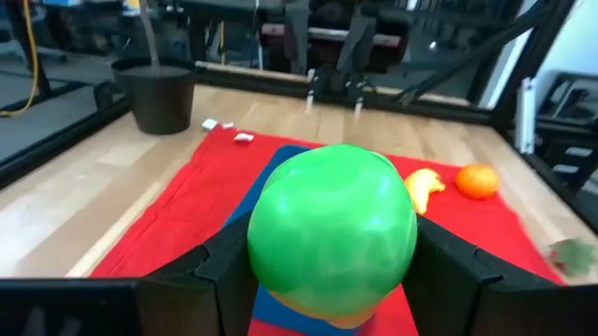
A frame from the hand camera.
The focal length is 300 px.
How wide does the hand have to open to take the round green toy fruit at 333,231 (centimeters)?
4.2 cm
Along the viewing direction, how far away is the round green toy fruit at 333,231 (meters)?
0.070 m
